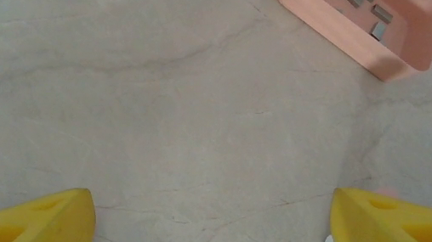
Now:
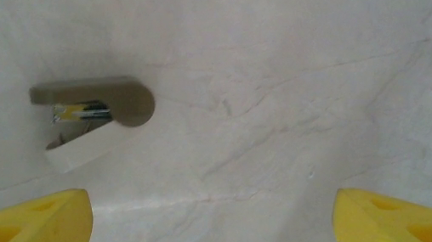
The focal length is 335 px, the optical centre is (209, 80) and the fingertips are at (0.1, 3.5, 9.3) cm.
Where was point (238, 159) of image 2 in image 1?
out of view
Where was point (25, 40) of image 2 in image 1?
out of view
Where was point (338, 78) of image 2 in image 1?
[287, 218]
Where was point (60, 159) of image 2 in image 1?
out of view
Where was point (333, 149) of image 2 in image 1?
out of view
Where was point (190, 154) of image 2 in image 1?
out of view
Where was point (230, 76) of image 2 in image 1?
[175, 218]
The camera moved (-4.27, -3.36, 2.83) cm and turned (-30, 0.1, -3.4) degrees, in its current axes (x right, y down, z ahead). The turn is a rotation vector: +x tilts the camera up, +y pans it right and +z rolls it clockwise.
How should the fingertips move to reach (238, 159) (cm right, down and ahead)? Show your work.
Same point in image 1: out of view, so can't triangulate
Estimated depth ≈ 24.5 cm
Right of the camera = (x - centre x) × depth / focal length = (238 - 209) × 24.5 / 335 = 2.1 cm
Down from the camera = (y - centre y) × depth / focal length = (159 - 80) × 24.5 / 335 = 5.8 cm
From the fingertips = (right, down, depth) - fingertips = (2.1, 5.8, 24.5) - (0.1, 3.5, 9.3) = (2.0, 2.3, 15.2) cm
Between the fingers? no
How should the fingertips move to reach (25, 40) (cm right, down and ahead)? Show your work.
Same point in image 1: out of view, so can't triangulate
Estimated depth ≈ 18.8 cm
Right of the camera = (x - centre x) × depth / focal length = (25 - 209) × 18.8 / 335 = -10.3 cm
Down from the camera = (y - centre y) × depth / focal length = (40 - 80) × 18.8 / 335 = -2.2 cm
From the fingertips = (right, down, depth) - fingertips = (-10.3, -2.2, 18.8) - (0.1, 3.5, 9.3) = (-10.4, -5.7, 9.5) cm
Between the fingers? no
